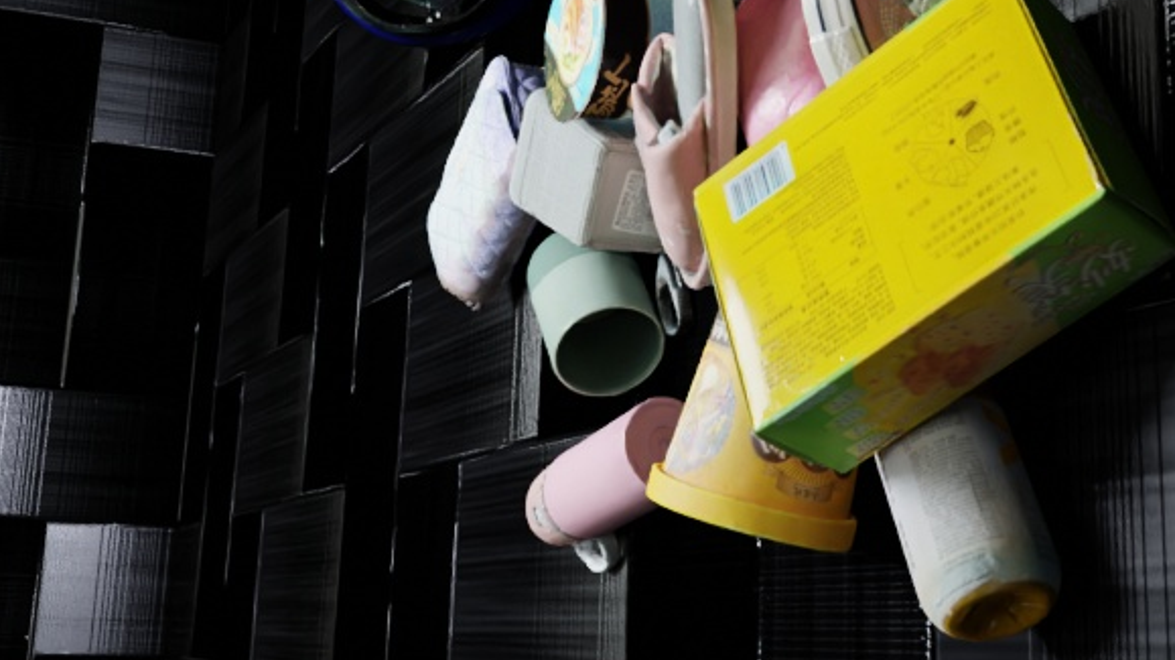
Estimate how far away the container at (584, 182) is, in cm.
129.9
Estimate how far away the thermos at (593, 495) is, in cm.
129.3
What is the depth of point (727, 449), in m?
0.98
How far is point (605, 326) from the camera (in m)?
1.31
